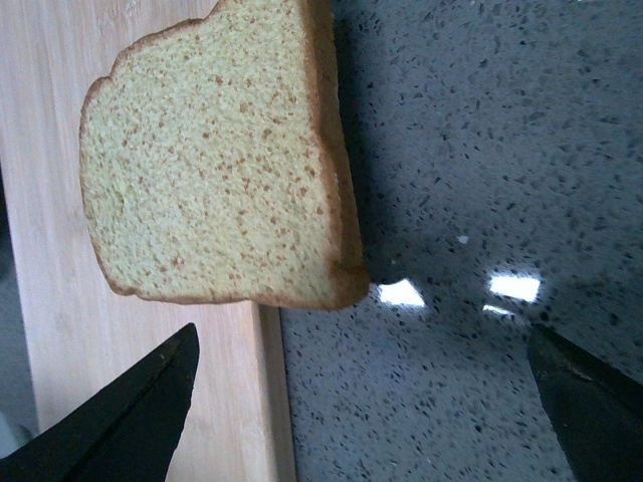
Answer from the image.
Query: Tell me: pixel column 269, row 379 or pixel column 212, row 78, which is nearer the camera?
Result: pixel column 212, row 78
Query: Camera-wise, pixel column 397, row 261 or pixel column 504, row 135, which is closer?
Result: pixel column 504, row 135
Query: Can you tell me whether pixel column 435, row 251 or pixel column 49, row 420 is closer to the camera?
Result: pixel column 435, row 251
